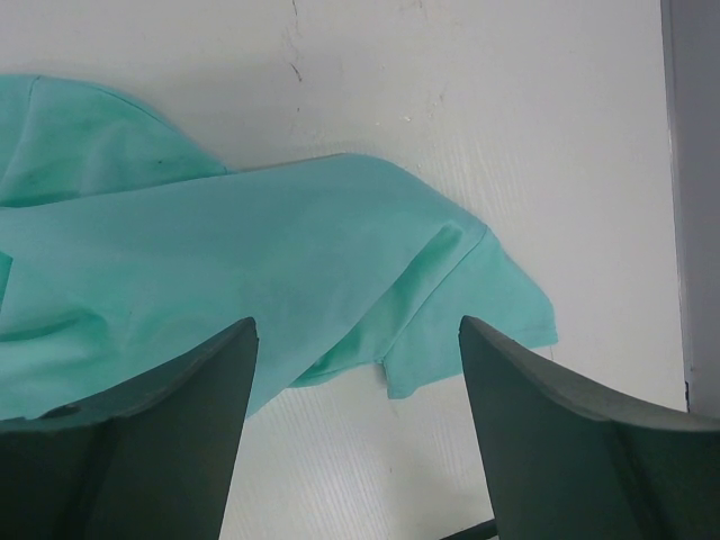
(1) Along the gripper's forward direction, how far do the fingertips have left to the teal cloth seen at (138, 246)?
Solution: ~10.4 cm
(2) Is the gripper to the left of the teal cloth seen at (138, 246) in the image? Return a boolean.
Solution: false
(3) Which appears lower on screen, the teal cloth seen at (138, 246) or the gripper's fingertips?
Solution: the gripper's fingertips
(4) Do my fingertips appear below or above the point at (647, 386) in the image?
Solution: above
